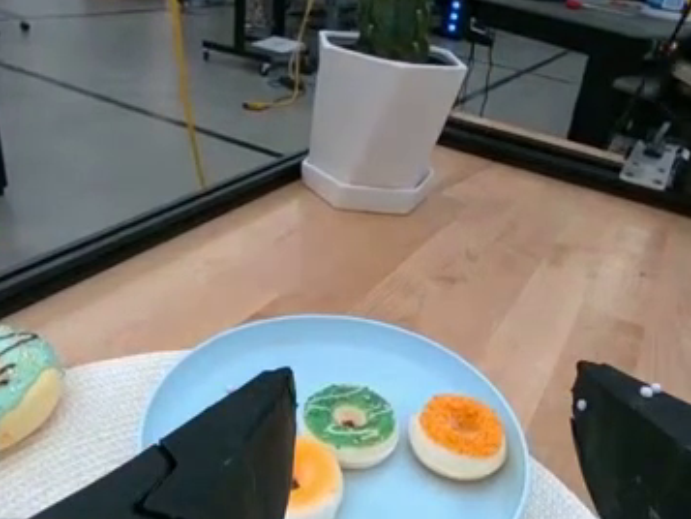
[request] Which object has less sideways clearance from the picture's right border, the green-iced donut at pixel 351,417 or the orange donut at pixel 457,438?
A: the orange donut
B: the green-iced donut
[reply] A: the orange donut
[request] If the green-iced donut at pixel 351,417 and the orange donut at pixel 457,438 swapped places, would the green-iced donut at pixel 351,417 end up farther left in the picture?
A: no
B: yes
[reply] A: no
